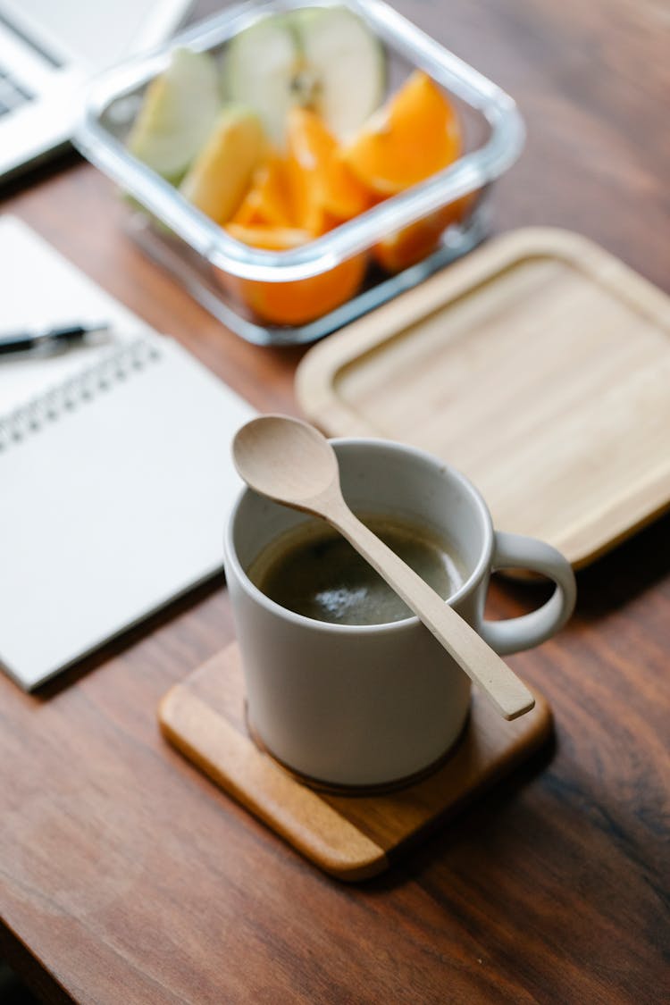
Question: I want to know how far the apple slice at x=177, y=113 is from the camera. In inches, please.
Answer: 31.7 inches.

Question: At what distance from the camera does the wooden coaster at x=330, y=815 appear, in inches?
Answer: 24.1 inches.

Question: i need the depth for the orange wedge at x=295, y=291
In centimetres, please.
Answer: 75.9 centimetres.

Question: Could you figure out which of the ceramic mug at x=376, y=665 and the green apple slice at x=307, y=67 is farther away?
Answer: The green apple slice.

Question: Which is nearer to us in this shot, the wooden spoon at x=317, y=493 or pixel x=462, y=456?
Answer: The wooden spoon at x=317, y=493.

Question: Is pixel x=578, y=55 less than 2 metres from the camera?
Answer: Yes.

